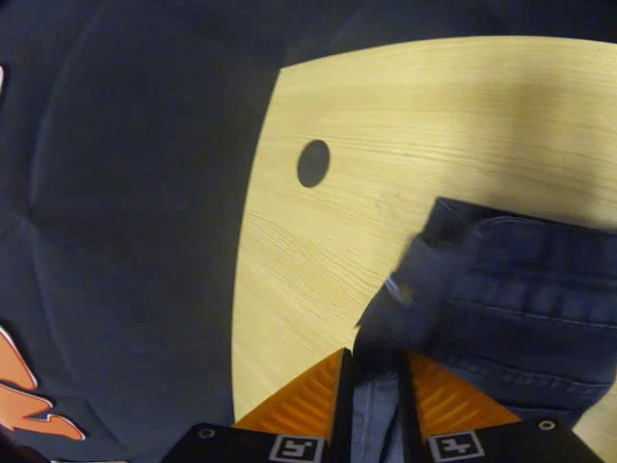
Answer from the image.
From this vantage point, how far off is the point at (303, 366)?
approximately 34.3 centimetres

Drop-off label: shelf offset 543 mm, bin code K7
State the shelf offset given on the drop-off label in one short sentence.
The shelf offset is 543 mm.

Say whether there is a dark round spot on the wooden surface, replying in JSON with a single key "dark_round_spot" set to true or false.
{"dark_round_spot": true}

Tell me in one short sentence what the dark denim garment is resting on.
The dark denim garment is resting on a light wooden surface.

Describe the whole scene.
A gripper with orange ribbed fingers and black-and-white printed markers reaches toward dark blue denim on a light wood surface. The surface has a dark round spot on it, and a large area of dark material lies to the left. Parts of some orange shapes with pale edges show at the far left.

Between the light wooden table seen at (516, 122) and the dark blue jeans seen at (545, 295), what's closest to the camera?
the dark blue jeans

